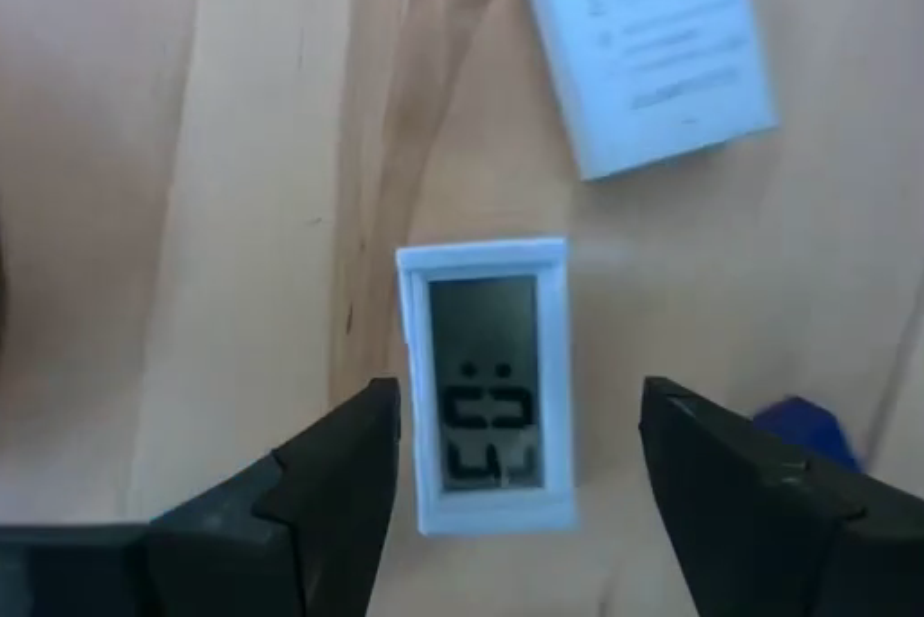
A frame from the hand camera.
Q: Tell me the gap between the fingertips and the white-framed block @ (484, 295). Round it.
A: about 2 cm
